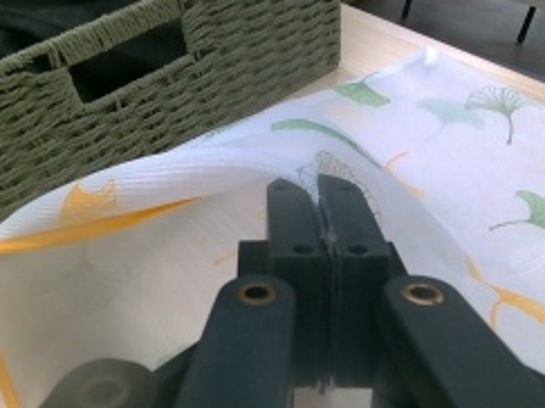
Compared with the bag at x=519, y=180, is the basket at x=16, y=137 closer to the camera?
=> Yes
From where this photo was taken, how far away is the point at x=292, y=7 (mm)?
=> 369 mm
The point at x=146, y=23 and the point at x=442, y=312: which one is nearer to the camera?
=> The point at x=442, y=312
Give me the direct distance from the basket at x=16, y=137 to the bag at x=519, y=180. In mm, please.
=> 319 mm
